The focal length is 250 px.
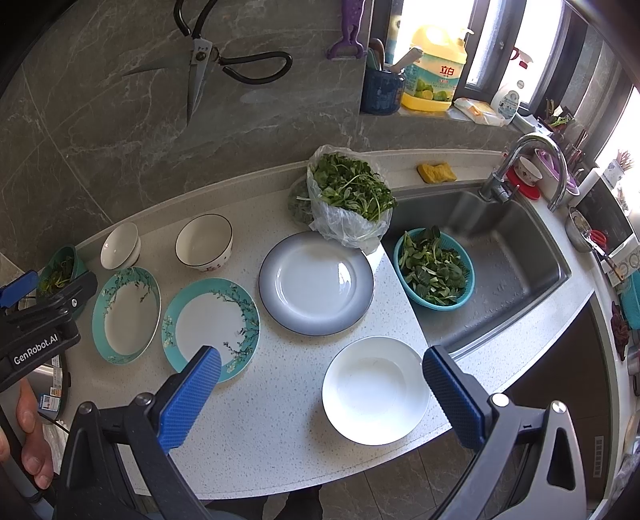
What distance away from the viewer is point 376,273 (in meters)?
0.453

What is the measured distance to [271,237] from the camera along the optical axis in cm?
47.7

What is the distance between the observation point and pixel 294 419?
335 mm

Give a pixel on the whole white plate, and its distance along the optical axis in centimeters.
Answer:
(376, 390), 35.5 centimeters

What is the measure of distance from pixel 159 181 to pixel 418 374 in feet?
1.959

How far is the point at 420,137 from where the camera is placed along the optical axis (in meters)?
0.514

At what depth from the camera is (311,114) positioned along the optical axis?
1.298 ft

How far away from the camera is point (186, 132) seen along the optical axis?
0.333 metres

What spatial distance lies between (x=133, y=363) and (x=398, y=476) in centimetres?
122.8

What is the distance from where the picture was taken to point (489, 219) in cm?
70.9

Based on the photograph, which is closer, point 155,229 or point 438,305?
point 155,229

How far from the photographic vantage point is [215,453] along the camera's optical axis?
297mm

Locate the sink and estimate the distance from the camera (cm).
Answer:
(516, 260), 71.7 cm

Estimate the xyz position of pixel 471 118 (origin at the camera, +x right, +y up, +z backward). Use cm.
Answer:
(42.3, 44.8, -48.3)

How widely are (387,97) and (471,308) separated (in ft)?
2.078

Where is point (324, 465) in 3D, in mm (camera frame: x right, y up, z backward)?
(5, -290, -299)

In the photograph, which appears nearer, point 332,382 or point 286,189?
point 332,382

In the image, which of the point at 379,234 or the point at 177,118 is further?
the point at 379,234

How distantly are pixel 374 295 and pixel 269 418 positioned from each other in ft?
0.912
